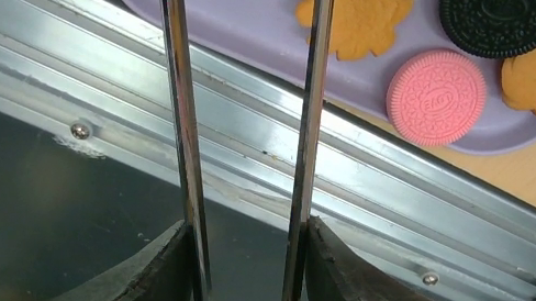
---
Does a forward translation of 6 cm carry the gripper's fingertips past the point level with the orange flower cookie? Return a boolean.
false
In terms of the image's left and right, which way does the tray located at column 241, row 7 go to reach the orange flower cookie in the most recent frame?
right
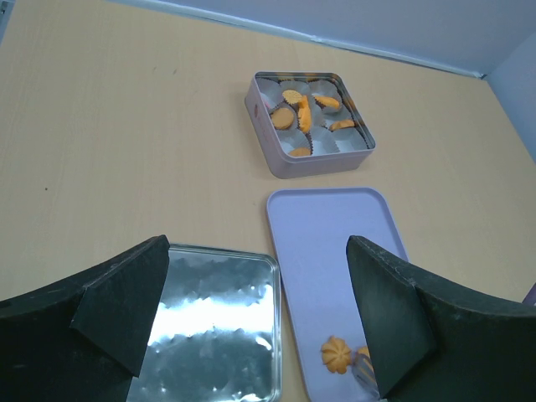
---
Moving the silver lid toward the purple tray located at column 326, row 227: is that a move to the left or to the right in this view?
right
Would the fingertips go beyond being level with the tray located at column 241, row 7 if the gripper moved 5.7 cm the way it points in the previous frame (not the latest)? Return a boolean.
false
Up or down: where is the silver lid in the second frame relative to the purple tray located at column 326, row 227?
down
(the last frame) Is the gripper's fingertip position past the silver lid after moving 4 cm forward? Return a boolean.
false
